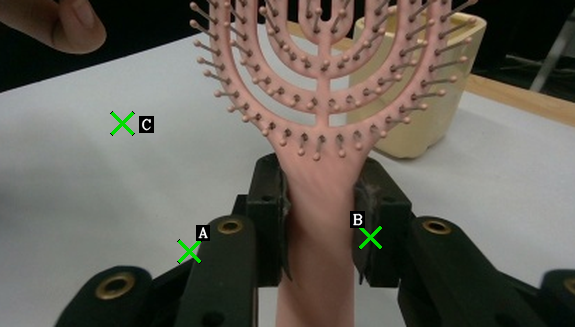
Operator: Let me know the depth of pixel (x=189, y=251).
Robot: about 218 millimeters
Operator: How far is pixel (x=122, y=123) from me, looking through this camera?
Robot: about 349 millimeters
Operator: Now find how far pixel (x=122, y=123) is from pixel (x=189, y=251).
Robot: about 208 millimeters
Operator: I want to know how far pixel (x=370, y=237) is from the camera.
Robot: about 76 millimeters
